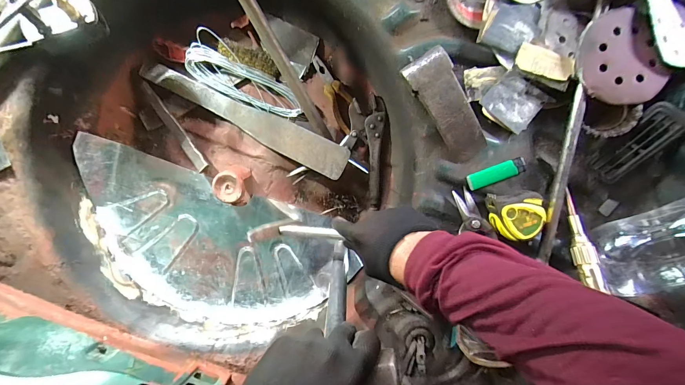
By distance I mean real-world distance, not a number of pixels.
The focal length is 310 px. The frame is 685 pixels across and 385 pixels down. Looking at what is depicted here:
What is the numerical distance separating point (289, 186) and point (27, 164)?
1.332ft

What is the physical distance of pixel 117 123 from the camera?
60.8 cm

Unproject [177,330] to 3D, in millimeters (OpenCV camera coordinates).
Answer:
(-292, 244, 556)

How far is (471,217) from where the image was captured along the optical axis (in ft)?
1.489

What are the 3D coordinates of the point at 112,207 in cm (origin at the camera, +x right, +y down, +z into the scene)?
(-43.9, 2.9, 60.0)

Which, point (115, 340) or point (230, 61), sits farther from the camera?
point (230, 61)

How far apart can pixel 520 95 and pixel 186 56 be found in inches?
21.44

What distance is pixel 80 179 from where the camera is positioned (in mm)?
573

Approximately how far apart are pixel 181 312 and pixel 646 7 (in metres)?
0.860

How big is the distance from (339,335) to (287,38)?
506 millimetres

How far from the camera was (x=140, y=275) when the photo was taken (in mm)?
602

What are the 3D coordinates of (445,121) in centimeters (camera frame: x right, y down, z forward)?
(14.2, -9.8, 43.2)

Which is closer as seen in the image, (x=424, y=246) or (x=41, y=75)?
(x=424, y=246)

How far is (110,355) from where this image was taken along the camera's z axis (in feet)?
1.417

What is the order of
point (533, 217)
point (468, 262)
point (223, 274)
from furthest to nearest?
1. point (223, 274)
2. point (533, 217)
3. point (468, 262)

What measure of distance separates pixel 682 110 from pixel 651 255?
0.184 metres

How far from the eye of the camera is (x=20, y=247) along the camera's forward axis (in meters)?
0.494

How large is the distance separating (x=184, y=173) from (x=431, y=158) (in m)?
0.450

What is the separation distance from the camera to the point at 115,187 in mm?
596

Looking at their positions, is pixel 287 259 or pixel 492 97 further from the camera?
pixel 287 259

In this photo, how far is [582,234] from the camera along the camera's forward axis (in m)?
0.412

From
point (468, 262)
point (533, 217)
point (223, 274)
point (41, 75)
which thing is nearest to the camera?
point (468, 262)

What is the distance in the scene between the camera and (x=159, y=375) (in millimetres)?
421
